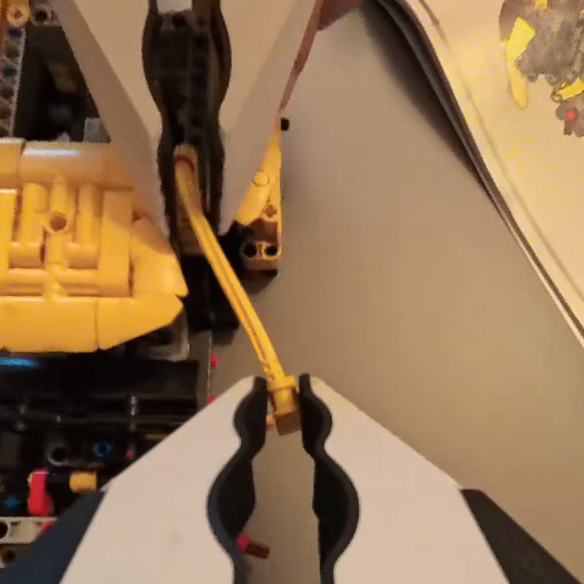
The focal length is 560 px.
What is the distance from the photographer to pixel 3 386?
16.7cm

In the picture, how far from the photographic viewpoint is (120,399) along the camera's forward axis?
0.545ft

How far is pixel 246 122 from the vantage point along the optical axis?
0.152 m

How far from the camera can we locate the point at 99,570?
0.072 metres
